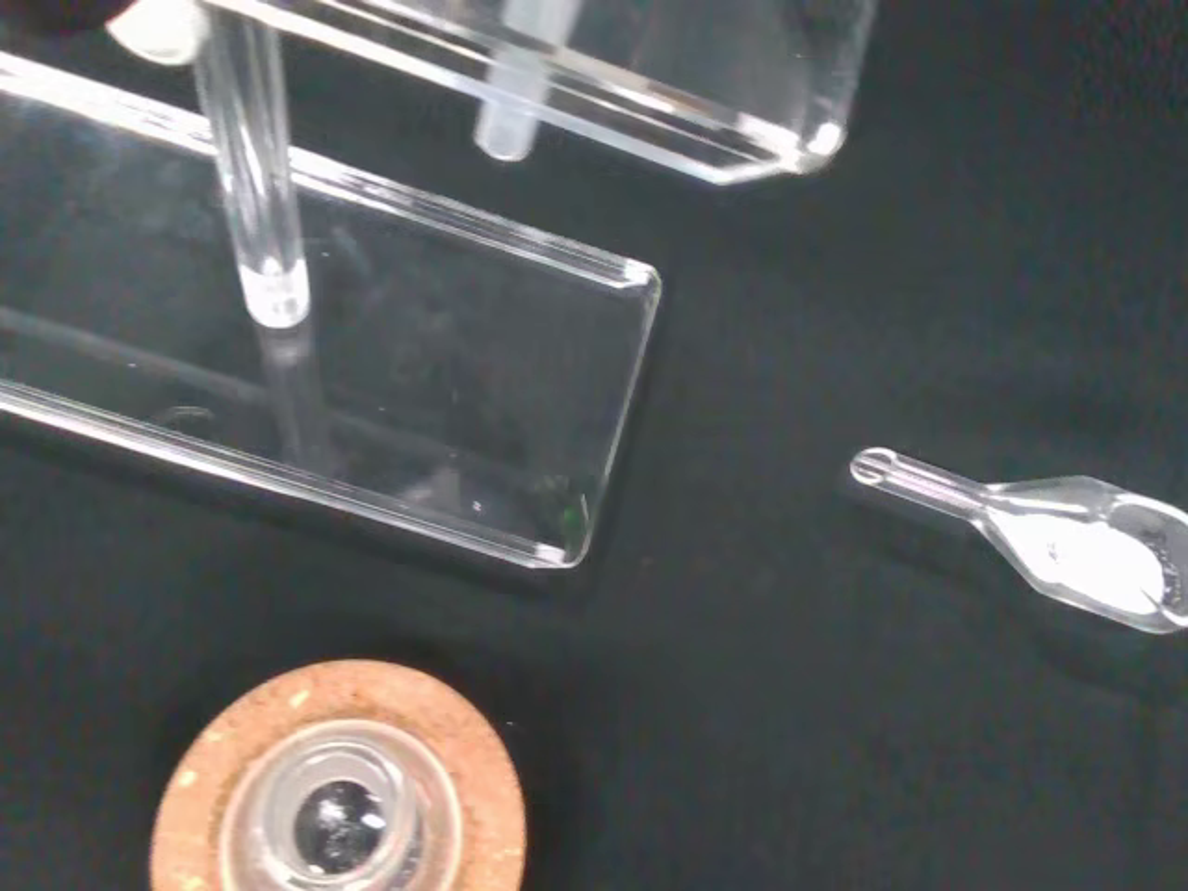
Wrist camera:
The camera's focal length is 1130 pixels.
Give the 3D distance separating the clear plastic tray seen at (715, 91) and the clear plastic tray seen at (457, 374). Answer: roughly 7.0 inches
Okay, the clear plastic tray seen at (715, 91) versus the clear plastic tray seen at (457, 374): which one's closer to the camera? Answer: the clear plastic tray seen at (715, 91)
